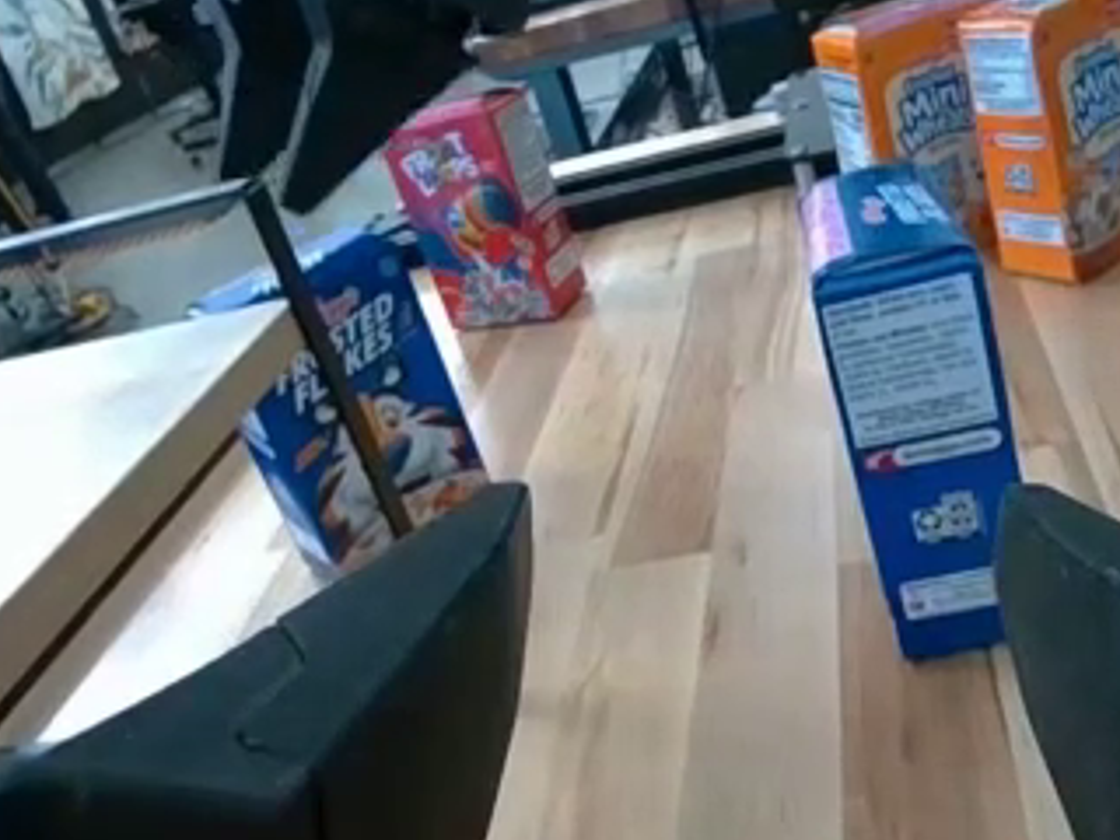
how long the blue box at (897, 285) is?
The true length of the blue box at (897, 285), not its pixel size, is 13.7 cm.
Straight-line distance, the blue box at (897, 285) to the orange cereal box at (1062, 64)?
Between the blue box at (897, 285) and the orange cereal box at (1062, 64), the distance is 24.5 cm.
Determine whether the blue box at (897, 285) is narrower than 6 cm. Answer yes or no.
yes
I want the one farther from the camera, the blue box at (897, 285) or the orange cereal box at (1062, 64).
Given the blue box at (897, 285) and the orange cereal box at (1062, 64), the farther one from the lens is the orange cereal box.
